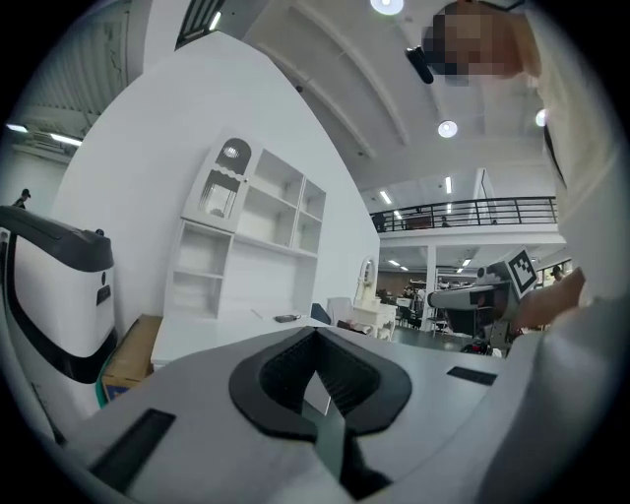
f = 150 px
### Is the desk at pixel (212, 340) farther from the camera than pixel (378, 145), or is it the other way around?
The more distant is pixel (378, 145).

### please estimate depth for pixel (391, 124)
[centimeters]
About 357.5cm from the camera.

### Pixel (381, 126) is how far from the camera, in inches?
Maybe 146.3in.

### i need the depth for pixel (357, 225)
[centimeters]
That's 221.6cm.

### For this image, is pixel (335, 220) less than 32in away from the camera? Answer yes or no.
no

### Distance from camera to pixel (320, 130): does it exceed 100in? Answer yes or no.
no

